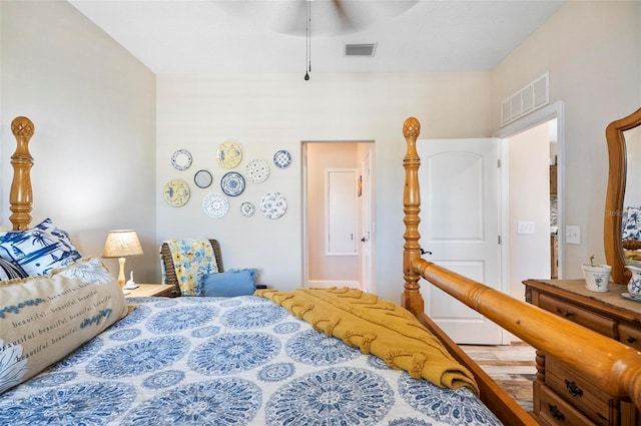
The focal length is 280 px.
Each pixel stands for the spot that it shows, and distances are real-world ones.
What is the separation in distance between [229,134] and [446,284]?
2695 millimetres

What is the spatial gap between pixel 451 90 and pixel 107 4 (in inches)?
121

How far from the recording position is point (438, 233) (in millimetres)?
2713

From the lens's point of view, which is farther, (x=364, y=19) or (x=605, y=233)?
(x=364, y=19)

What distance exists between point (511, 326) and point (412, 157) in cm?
102

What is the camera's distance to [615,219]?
144cm

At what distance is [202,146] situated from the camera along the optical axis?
2.98m

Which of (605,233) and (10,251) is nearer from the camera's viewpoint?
(10,251)

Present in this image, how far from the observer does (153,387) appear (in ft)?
2.39

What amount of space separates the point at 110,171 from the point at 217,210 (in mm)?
978

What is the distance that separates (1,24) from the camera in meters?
1.58

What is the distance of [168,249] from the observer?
2.55 meters

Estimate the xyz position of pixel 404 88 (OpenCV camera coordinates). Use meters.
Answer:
(0.89, -1.32, 2.94)

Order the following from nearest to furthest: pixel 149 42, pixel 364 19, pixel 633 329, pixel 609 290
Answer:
1. pixel 633 329
2. pixel 609 290
3. pixel 364 19
4. pixel 149 42

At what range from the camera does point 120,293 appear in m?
1.21

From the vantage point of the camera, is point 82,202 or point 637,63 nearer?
point 637,63

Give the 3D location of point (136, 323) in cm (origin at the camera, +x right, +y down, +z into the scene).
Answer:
(-76, 46, 115)

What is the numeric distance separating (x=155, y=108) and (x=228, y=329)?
284 centimetres

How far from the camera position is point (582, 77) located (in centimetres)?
182

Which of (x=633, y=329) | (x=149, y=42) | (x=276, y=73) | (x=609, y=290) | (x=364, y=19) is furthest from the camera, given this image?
(x=276, y=73)

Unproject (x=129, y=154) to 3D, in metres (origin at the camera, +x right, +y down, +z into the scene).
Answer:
(-1.78, -0.54, 2.59)

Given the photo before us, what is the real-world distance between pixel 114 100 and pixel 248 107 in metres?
1.18

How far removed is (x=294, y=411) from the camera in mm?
632
